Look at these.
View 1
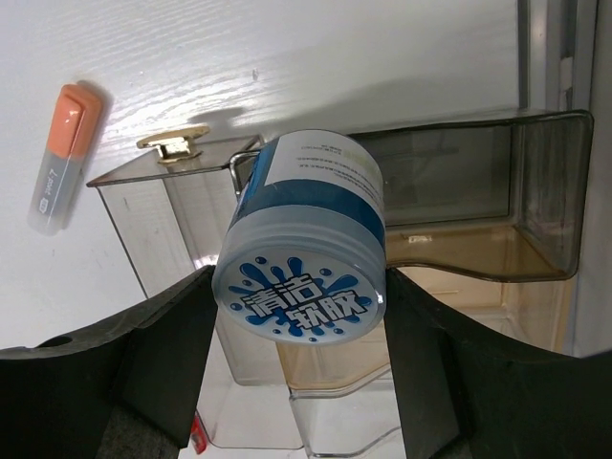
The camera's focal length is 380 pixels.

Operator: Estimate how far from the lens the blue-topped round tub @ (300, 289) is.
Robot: 126 mm.
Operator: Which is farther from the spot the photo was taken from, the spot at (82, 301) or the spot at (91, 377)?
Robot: The spot at (82, 301).
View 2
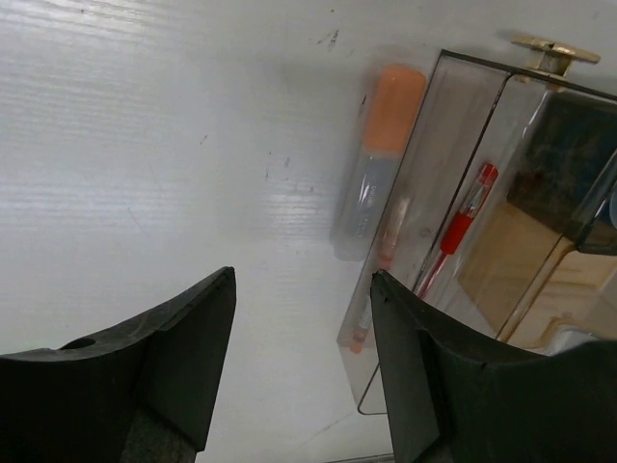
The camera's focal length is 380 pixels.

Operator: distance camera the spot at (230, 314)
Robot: 141 mm.
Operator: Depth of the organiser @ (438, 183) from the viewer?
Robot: 242 mm.
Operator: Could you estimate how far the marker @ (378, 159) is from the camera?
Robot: 221 mm.
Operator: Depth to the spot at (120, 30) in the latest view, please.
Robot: 164 mm.
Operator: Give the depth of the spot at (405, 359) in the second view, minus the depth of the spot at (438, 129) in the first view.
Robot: -134 mm.
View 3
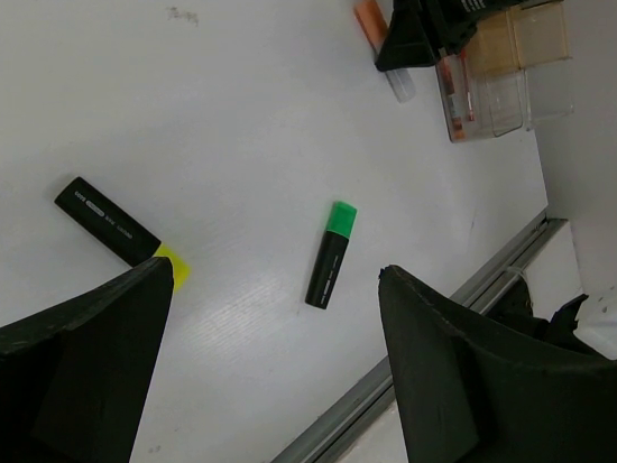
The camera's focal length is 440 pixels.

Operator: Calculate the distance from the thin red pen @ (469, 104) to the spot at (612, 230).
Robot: 371 mm.
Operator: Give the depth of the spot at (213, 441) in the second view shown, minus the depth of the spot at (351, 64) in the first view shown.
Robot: 123 mm.
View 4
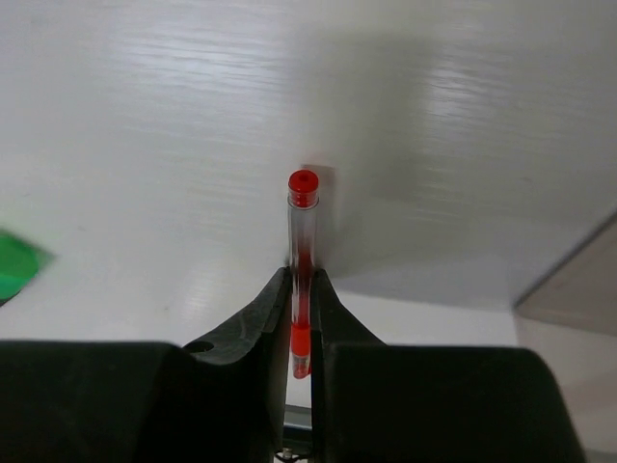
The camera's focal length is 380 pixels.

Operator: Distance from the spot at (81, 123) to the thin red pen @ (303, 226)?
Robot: 71 mm.
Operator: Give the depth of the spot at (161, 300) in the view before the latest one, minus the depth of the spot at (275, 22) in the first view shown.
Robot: -69 mm.
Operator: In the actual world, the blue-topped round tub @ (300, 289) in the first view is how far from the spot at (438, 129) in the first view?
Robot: 148 mm.
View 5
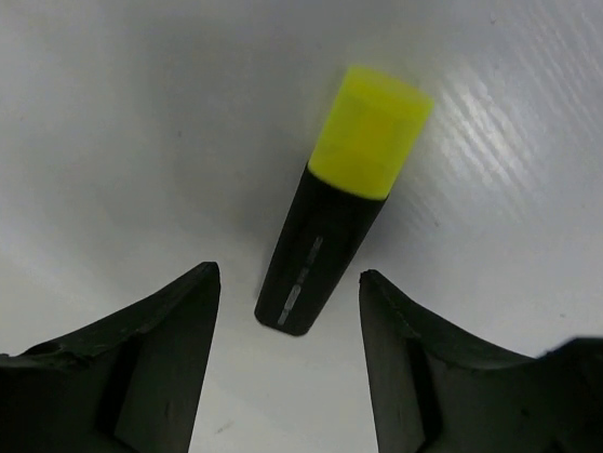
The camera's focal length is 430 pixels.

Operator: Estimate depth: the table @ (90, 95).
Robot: 140 mm.
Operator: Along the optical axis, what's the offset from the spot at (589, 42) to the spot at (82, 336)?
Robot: -28 mm.
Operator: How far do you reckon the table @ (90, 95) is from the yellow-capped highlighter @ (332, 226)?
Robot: 91 mm.
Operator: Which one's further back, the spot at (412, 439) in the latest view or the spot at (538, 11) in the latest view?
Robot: The spot at (538, 11) in the latest view.
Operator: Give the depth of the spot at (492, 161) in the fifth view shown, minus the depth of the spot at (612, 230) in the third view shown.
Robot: -622 mm.
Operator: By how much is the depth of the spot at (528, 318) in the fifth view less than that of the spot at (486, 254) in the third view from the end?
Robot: 471 mm.
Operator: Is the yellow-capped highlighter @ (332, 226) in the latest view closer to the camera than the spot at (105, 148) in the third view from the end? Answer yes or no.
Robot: Yes.
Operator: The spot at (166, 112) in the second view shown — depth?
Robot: 186 mm.
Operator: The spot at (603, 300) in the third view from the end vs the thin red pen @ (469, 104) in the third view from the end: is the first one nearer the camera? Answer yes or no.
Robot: Yes.
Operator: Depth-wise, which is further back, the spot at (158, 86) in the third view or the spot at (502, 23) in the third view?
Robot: The spot at (502, 23) in the third view.
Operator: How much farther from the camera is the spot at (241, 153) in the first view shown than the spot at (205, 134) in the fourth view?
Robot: 75 mm.
